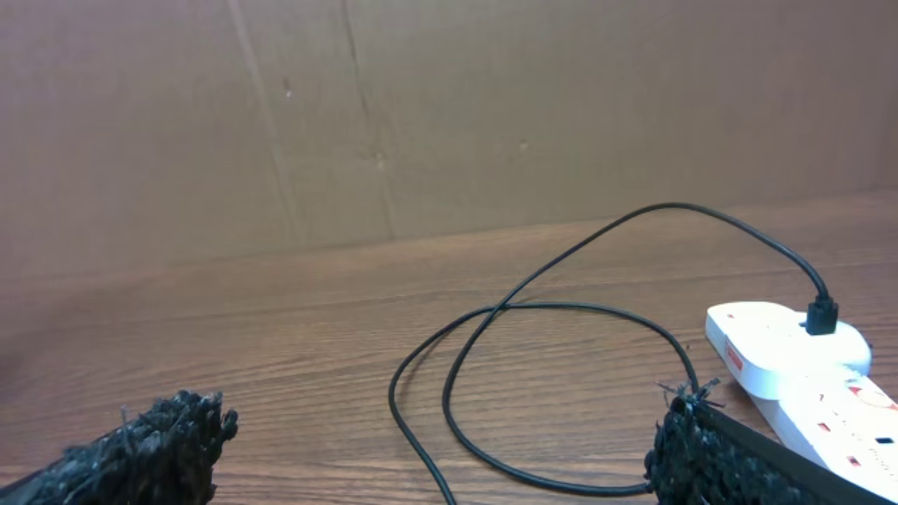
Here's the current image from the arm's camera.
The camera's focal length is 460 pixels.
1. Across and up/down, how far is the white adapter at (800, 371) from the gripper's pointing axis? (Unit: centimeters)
right 20.5 centimetres, down 10.1 centimetres
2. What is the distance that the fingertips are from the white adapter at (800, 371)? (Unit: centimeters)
26.7 centimetres
